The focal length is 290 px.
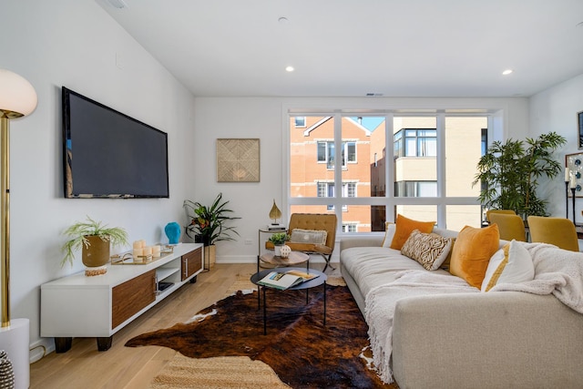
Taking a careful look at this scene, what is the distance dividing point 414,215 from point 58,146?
15.9 feet

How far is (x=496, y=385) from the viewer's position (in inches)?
53.5

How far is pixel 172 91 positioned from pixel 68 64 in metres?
1.83

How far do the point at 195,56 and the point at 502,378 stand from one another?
3.87 m

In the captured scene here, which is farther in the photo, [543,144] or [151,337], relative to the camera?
[543,144]

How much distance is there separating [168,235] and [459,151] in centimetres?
481

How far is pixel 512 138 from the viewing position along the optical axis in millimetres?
4773

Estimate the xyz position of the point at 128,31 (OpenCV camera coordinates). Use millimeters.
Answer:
(-1625, -1630, 2879)

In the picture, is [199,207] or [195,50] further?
[199,207]

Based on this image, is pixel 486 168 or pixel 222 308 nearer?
pixel 222 308

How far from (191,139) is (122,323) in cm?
319

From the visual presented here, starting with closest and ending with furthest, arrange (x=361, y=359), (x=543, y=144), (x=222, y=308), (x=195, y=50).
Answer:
(x=361, y=359) → (x=222, y=308) → (x=195, y=50) → (x=543, y=144)

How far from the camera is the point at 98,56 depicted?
8.18 ft

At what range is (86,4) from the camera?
234 centimetres

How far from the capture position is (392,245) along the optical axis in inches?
129

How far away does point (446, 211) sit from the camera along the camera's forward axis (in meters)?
4.97

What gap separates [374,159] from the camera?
5.00m

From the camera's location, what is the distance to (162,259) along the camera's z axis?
2.69 metres

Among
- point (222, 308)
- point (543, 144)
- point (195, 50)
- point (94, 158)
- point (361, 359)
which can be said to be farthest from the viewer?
point (543, 144)

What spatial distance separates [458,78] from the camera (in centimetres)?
400

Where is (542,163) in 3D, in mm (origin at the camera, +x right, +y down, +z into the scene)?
(3907, -482, 4484)

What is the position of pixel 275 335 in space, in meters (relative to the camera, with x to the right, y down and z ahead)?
(-0.12, 1.07, 2.19)

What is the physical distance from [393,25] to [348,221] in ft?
9.95
